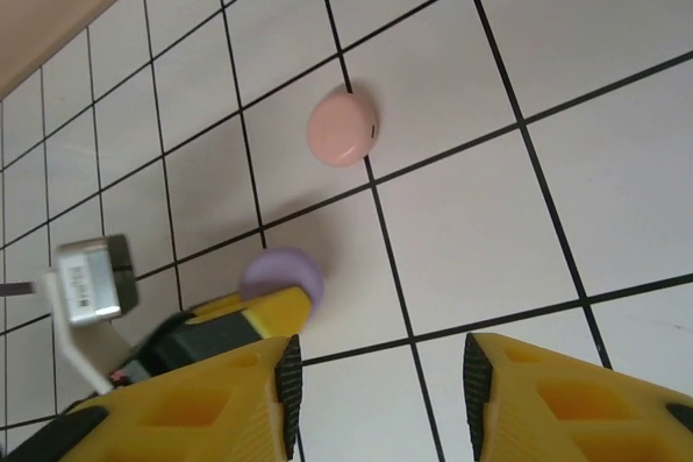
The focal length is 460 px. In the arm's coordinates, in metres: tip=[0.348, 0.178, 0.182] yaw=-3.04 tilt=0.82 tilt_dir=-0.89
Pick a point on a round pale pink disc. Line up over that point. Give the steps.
Round pale pink disc: at (342, 126)
Going straight down, the gripper lands at: (546, 308)
Gap right in the picture ≈ -0.110 m
Gap up in the picture ≈ 0.113 m
Picture right, in the arm's axes = (cos(yaw), sin(yaw)) = (cos(-3.04), sin(-3.04)) = (-0.995, -0.101)
Picture up, in the arm's axes = (-sin(yaw), cos(yaw)) = (0.101, -0.995)
Move = gap right × picture right + gap up × picture up = -0.110 × (-0.995, -0.101) + 0.113 × (0.101, -0.995) = (0.121, -0.101) m
Target = tip + move = (0.348, 0.178) + (0.121, -0.101) = (0.469, 0.077) m
Length of the move = √(0.121² + (-0.101)²) = 0.158 m
Already lined up (within 0.02 m)? 0.158 ≥ 0.02, so no
